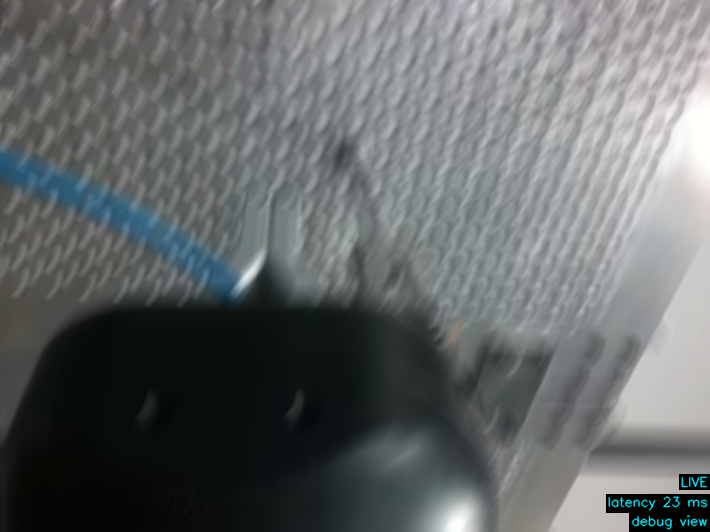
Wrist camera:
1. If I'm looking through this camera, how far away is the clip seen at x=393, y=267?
Around 0.296 meters.
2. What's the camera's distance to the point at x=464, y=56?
Around 0.373 meters.
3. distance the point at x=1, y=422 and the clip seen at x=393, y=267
Around 0.345 meters.
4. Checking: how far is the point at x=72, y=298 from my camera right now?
Around 0.426 meters.
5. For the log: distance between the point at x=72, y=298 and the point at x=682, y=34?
Around 0.396 meters.
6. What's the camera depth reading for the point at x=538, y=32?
Around 0.371 meters.
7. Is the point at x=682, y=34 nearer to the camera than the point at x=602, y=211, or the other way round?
The point at x=682, y=34.
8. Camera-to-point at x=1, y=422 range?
Around 0.478 meters.
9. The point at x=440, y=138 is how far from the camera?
Around 0.400 meters.
